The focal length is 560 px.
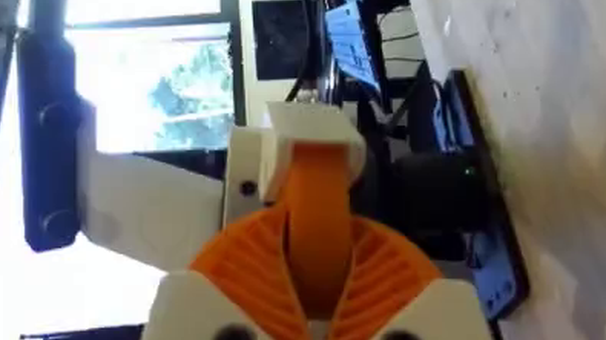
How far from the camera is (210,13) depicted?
200.4 cm

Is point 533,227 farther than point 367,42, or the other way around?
point 367,42

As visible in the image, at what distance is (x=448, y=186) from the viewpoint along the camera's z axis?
0.41m

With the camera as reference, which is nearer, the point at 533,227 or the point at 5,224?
the point at 533,227

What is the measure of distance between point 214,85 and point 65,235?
169.9 centimetres

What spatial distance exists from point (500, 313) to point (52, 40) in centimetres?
34.7

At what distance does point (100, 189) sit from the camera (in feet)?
1.04

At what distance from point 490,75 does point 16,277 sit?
5.468ft

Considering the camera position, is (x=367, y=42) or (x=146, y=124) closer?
(x=367, y=42)

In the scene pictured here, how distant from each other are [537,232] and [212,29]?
1.79m

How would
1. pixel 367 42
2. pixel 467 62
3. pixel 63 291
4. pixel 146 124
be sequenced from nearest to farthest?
pixel 467 62 < pixel 367 42 < pixel 63 291 < pixel 146 124

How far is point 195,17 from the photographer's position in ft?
6.53

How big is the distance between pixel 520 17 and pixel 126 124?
5.656 feet

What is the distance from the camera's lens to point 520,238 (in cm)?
38.6

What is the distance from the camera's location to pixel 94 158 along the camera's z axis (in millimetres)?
318

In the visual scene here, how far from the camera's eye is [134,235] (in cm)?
31.9

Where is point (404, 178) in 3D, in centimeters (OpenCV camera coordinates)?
(7.3, 0.6, 40.6)

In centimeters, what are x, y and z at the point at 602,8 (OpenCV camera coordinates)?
(14.6, -7.9, 27.7)

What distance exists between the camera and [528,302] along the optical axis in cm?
38.3

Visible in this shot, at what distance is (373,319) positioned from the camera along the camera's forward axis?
0.15 meters

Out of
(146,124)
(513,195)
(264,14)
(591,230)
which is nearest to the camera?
(591,230)

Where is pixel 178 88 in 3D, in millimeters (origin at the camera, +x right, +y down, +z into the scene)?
(-434, -286, 1967)

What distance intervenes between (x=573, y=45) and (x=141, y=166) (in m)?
0.25
